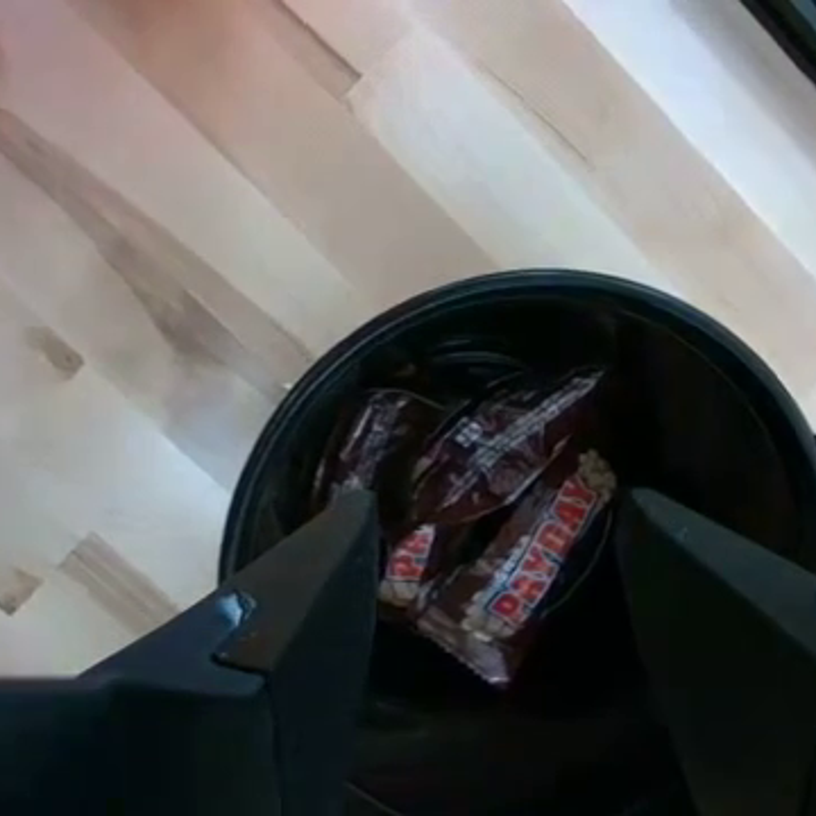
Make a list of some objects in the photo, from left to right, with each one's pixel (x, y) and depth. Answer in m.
brown candy bar packet: [379, 440]; 0.231 m
brown candy bar packet: [488, 613]; 0.250 m
brown candy bar packet: [490, 454]; 0.232 m

